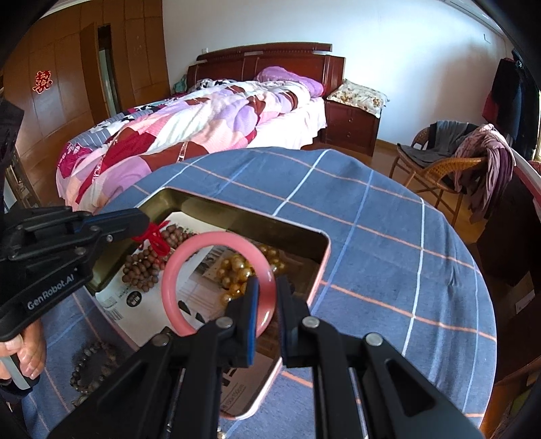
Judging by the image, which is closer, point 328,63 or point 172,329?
point 172,329

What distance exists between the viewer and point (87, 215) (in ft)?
0.354

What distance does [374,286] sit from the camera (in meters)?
0.169

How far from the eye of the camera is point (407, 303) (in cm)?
15.1

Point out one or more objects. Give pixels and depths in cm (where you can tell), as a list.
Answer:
- brown bead string (142, 270)
- darker bead bracelet (91, 365)
- wicker chair (440, 162)
- red cord (154, 236)
- open tin box (325, 257): 14.2 cm
- bed (189, 135): 65.7 cm

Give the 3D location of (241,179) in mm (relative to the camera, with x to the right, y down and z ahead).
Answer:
(-33, -74, 294)

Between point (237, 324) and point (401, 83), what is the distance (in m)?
2.333

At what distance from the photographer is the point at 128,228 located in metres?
0.125

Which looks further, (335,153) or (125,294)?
(335,153)

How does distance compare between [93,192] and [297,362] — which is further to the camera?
[93,192]

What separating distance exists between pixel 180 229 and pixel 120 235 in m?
0.094

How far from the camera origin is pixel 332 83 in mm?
1502

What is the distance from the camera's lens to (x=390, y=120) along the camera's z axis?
162.4 centimetres

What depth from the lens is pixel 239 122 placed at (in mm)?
730

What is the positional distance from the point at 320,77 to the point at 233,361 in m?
2.143

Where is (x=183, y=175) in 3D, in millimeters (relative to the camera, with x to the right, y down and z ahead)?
(-130, -88, 307)

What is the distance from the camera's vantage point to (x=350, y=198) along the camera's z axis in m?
0.257

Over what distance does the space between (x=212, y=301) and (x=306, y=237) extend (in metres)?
0.098
